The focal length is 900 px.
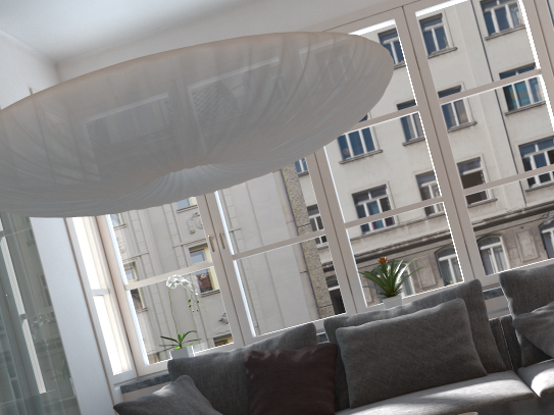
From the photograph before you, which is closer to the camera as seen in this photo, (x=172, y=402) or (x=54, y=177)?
(x=54, y=177)

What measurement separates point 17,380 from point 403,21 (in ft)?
9.59

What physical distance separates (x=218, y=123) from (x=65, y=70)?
11.0 ft

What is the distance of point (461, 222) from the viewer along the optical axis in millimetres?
5114

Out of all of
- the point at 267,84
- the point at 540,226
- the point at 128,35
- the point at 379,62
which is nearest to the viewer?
the point at 267,84

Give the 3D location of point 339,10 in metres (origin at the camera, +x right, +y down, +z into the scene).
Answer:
(0.35, -1.11, 5.34)

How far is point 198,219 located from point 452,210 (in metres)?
59.2

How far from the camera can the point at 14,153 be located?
2456mm

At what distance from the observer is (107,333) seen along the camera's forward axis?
35.8 m

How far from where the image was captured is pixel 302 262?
202 feet

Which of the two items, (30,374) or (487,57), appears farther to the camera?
(487,57)

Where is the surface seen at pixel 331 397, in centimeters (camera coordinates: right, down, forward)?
(26, 91, 429)

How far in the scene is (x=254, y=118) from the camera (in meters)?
2.53

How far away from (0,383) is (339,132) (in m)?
1.82

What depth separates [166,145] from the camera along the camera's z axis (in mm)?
2507

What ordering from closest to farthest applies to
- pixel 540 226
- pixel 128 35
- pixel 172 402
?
pixel 172 402, pixel 128 35, pixel 540 226

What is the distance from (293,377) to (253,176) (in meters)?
1.45

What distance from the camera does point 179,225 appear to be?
211 ft

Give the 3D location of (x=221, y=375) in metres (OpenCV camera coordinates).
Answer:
(-0.28, 0.86, 4.58)

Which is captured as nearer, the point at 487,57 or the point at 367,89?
the point at 367,89

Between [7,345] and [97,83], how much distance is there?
198 centimetres

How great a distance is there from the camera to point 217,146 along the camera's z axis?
2.63 metres

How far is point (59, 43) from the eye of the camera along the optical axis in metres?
5.29
